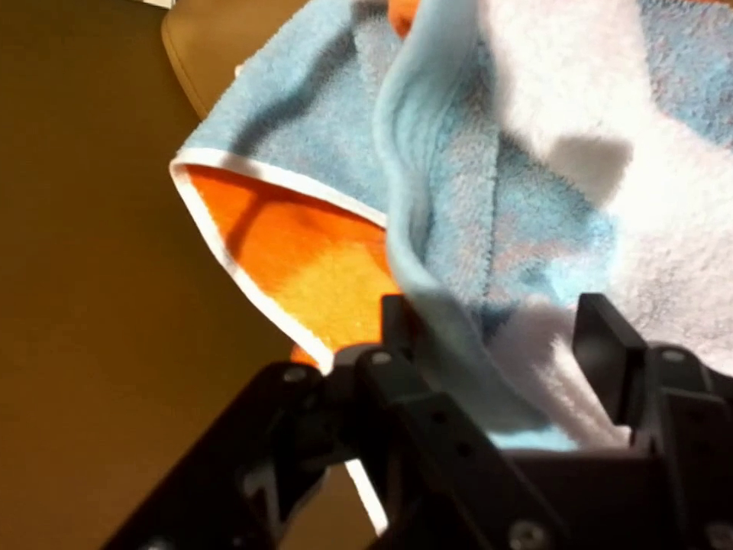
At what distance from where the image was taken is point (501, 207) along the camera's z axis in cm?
20.5

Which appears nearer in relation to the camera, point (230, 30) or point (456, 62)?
point (456, 62)

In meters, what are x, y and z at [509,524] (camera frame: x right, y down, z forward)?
(0.018, 0.032, 0.070)

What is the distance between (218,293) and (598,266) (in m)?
0.199

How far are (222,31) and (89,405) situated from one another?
9.16 inches

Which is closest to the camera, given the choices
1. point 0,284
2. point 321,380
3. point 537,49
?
point 321,380

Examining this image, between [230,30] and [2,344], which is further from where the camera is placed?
[230,30]

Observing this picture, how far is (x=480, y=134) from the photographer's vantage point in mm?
161

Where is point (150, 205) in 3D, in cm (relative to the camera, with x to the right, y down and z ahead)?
(-11.0, -3.6, 29.2)

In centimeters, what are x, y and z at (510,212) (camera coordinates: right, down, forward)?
(5.3, -2.3, 20.5)

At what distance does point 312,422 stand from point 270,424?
12 millimetres

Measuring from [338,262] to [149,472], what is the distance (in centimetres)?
11.4

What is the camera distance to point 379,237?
0.240 meters

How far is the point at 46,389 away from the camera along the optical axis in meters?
0.205

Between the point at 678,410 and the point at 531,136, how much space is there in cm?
12.3

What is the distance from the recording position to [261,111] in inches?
9.97

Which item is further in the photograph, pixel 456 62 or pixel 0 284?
pixel 0 284

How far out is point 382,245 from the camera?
23.9cm

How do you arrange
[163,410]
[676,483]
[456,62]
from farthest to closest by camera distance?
1. [163,410]
2. [456,62]
3. [676,483]

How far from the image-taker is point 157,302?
10.63 inches

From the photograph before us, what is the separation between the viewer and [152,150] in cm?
31.3

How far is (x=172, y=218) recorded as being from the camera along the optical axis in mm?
303

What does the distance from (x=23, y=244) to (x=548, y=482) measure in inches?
8.32
